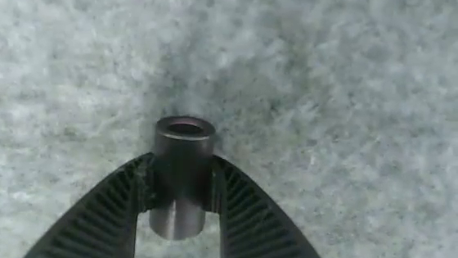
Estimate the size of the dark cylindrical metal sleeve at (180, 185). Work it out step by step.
True span ≈ 3.8 cm
Edge pixels: (177, 239), (185, 115)
Span in pixels = √((185 − 177)² + (239 − 115)²) = 124 px
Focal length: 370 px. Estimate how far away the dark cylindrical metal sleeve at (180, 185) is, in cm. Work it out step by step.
Distance = focal length × true span / span in pixels = 370 × 3.8 / 124 = 11.3 cm
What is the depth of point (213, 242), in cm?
13.6
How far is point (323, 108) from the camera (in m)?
0.12
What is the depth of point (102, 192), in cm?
10.1
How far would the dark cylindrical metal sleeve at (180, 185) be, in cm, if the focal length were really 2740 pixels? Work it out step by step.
Distance = focal length × true span / span in pixels = 2740 × 3.8 / 124 = 84.0 cm
